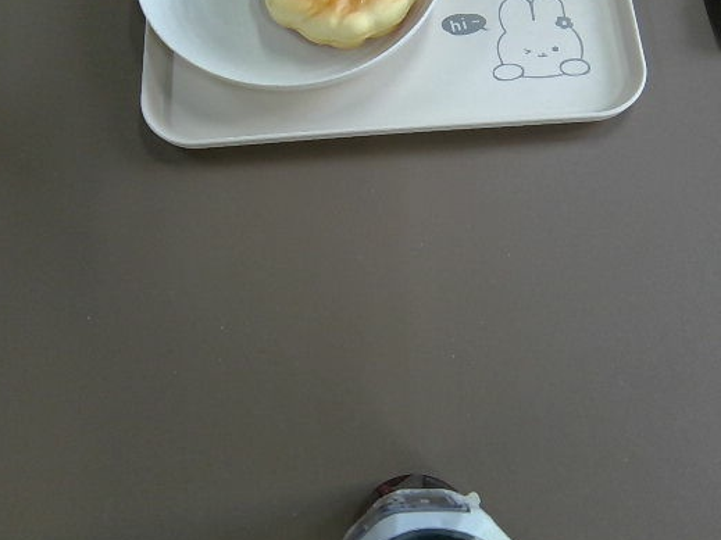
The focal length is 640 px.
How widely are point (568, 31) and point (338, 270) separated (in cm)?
21.2

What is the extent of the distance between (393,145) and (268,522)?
0.22 m

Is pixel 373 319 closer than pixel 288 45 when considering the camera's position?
Yes

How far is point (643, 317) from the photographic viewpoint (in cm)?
35.2

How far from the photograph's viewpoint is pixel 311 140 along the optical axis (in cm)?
39.2

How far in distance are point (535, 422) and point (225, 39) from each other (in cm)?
29.8

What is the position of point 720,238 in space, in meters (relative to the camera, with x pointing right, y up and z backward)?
(0.204, 0.018, -0.362)

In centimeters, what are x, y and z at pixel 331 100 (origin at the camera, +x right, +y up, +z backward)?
(-1.8, 10.5, -39.5)

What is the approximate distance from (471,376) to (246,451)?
4.97 inches

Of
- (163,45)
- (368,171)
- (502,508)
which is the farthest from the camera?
(163,45)

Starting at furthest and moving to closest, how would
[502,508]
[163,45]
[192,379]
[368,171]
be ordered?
[163,45], [368,171], [192,379], [502,508]

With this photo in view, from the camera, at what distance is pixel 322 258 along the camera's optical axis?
371 mm

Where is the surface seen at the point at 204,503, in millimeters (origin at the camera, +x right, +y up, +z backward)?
(-81, -121, -339)

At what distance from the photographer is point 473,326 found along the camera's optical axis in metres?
0.36

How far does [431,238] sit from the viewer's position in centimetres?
37.1

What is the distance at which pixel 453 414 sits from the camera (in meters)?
0.34

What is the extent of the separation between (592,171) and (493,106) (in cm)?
7.1

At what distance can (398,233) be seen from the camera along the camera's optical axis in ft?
1.22

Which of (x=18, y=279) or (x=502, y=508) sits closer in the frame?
(x=502, y=508)

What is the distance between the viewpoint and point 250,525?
0.34m

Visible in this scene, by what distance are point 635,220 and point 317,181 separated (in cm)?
18.7

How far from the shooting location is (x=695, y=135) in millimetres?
379

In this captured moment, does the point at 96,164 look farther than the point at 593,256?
Yes
